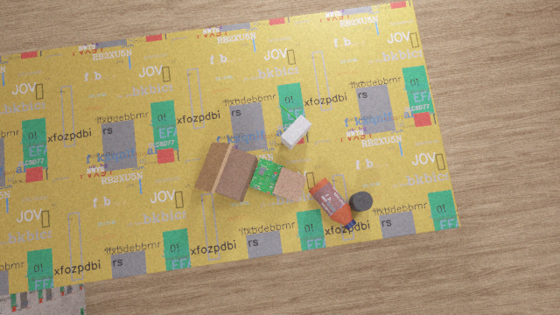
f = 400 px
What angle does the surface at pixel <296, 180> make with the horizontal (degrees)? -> approximately 20°
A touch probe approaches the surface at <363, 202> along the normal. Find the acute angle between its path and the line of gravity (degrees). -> approximately 0°
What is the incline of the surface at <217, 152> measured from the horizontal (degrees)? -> approximately 55°
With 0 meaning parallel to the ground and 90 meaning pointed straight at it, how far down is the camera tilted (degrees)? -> approximately 80°
